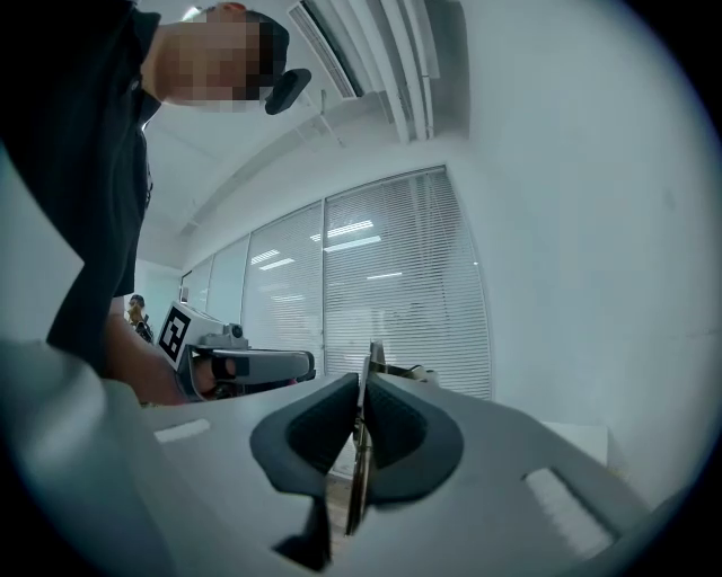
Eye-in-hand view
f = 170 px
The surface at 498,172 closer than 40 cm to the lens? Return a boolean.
false
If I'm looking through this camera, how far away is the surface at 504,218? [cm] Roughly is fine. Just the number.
87
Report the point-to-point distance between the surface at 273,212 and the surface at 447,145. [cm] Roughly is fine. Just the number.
182
